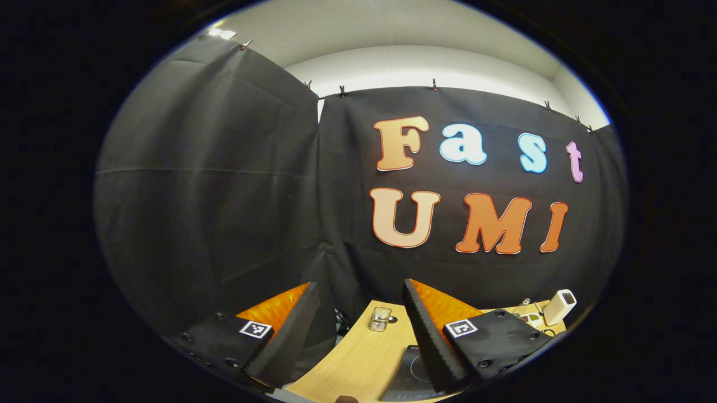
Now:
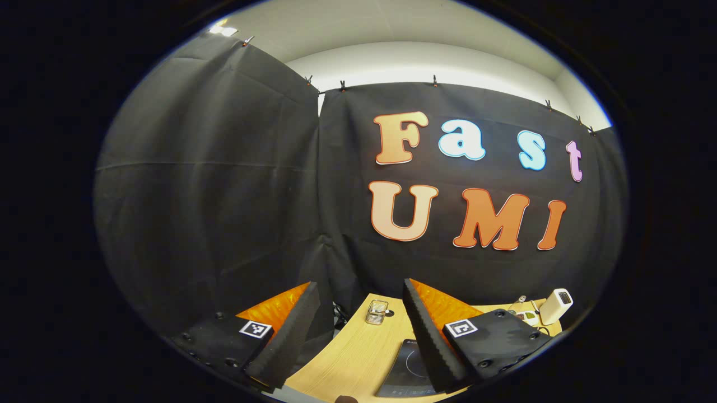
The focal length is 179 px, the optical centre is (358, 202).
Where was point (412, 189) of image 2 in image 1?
[414, 195]
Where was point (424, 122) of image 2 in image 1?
[425, 127]
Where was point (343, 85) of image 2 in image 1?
[342, 90]
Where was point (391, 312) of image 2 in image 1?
[394, 319]
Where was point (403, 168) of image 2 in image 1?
[404, 174]
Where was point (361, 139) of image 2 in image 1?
[362, 145]
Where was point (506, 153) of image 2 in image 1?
[507, 157]
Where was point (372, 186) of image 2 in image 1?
[373, 193]
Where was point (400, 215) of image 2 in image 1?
[402, 222]
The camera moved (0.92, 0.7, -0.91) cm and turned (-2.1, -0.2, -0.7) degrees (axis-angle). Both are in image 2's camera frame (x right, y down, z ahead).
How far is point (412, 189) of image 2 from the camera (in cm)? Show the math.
Match in image 1: (414, 195)
Lens distortion: small
Corrected for the turn = (414, 195) rotated by (2.1, 0.2, 0.7) degrees = (415, 189)
Parallax in x = 415 - 412 = 3 px, too small to triangulate
Depth by eye ≈ 78.5 cm
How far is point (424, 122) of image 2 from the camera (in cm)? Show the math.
Match in image 1: (425, 127)
Lens distortion: too large to triangulate
Depth by eye ≈ 73.5 cm
